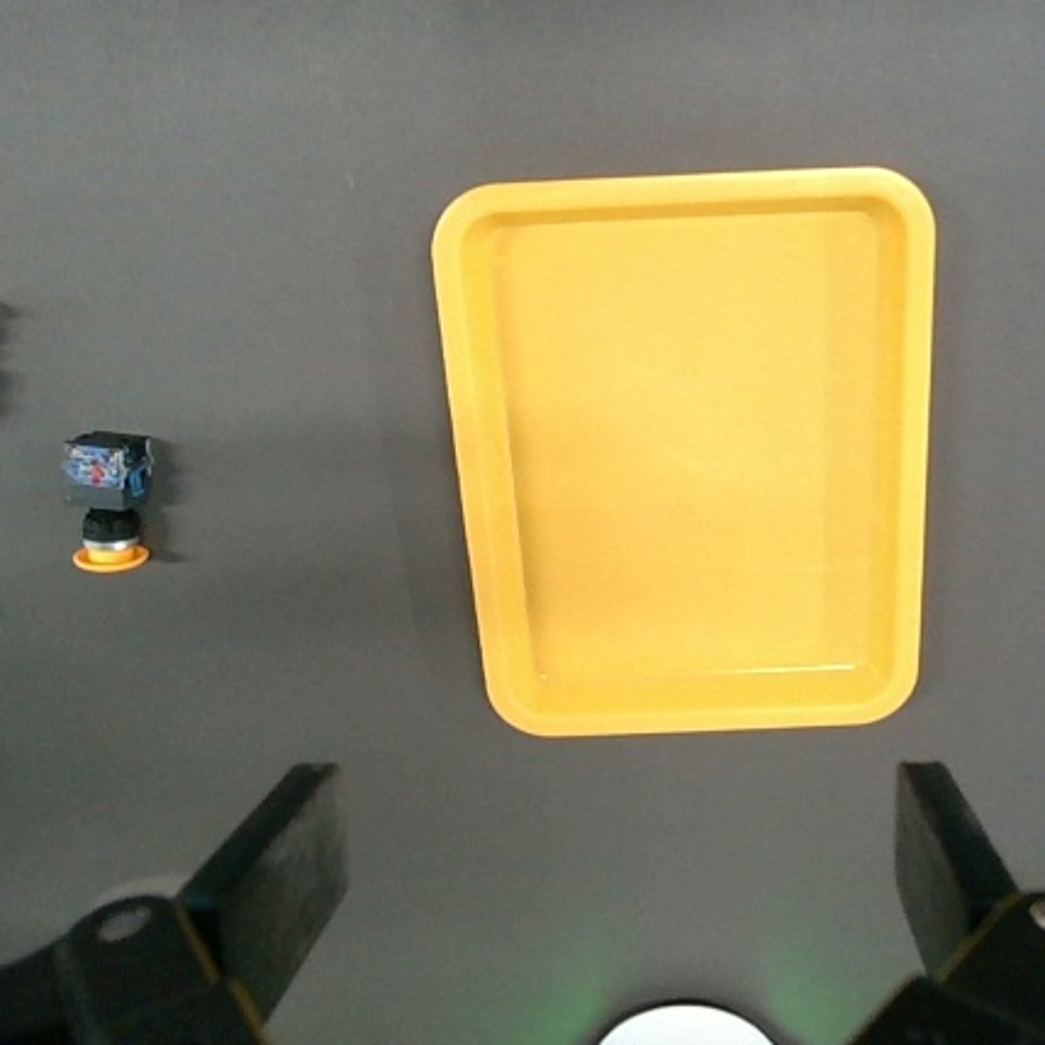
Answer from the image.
From where this photo was taken, how far away is the yellow tray?
The distance between the lens and the yellow tray is 54.4 cm.
Measure the width of the yellow tray from the image.
The true width of the yellow tray is 26.6 cm.
